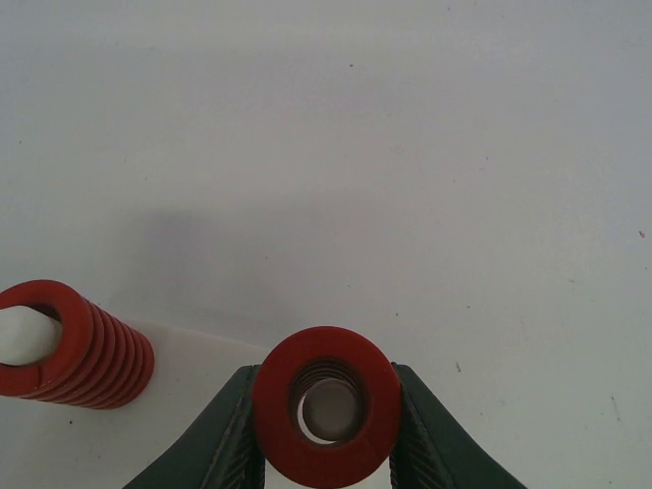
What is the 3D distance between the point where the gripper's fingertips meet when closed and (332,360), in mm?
23

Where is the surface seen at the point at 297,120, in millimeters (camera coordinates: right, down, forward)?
(-14, -69, 215)

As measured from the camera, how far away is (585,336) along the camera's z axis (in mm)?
172

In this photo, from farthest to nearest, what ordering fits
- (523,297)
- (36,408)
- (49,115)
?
(49,115)
(523,297)
(36,408)

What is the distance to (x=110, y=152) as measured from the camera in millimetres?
202

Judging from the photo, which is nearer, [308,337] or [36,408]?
[308,337]

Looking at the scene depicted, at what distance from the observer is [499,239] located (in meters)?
0.190

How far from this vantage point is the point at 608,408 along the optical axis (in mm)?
160

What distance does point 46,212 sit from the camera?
0.612 ft

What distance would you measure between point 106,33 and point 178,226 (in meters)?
0.145

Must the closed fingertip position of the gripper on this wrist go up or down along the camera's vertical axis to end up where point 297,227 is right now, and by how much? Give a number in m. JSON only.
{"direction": "up", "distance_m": 0.044}

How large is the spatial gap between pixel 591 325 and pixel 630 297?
0.083 feet

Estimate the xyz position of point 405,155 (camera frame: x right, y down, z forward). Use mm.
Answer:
(43, -49, 209)

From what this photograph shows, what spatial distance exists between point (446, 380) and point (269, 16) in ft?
0.768

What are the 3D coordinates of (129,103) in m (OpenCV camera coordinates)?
(-0.106, -0.079, 0.216)

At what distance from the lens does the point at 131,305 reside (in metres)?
0.169

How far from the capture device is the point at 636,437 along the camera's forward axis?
0.156 meters

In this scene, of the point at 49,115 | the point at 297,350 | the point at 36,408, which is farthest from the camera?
the point at 49,115

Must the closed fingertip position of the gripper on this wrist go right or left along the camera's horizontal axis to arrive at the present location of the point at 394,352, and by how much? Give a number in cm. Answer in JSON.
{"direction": "right", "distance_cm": 2.8}

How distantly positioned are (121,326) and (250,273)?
63 mm

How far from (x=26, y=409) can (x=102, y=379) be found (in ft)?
0.200

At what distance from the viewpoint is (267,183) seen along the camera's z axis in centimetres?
19.8

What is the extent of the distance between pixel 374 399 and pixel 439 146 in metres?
0.170

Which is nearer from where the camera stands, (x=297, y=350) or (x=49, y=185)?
(x=297, y=350)

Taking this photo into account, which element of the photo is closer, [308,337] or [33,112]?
[308,337]

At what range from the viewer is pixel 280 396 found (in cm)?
7.1

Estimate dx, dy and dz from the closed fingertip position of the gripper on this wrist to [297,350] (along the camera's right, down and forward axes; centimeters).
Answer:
(-0.6, -1.5, -2.0)
